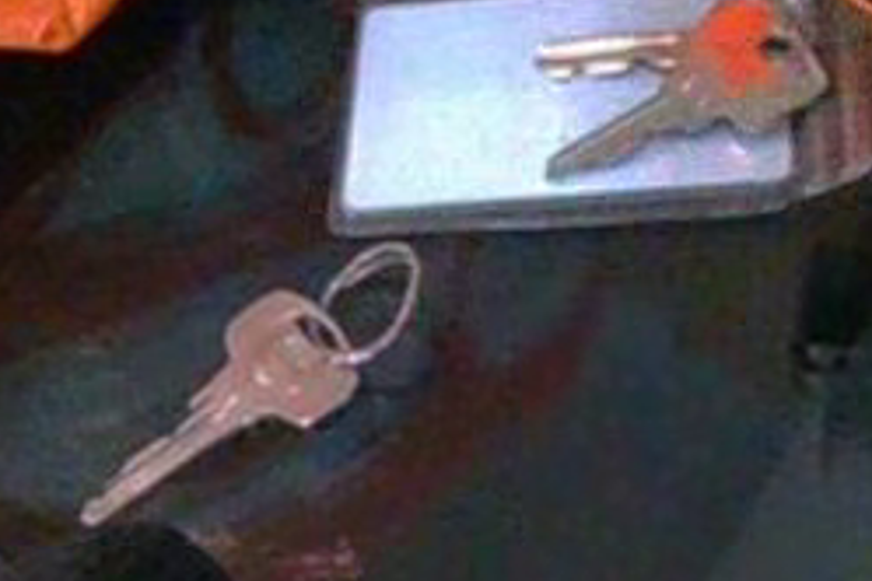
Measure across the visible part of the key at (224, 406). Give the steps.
Real size ≈ 4.8 cm
Opposite edges: (85, 506), (316, 341)
Apparent size = √((316 - 85)² + (506 - 341)²) = 284 px
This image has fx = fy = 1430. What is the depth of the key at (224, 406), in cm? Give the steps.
Distance from the camera = focal length · real size / apparent size = 1430 · 4.8 / 284 = 24.2 cm
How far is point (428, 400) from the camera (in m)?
0.230
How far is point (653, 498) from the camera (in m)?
0.218
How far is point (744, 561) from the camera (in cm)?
21.1
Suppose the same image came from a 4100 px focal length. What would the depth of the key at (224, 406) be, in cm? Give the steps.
Distance from the camera = focal length · real size / apparent size = 4100 · 4.8 / 284 = 69.3 cm
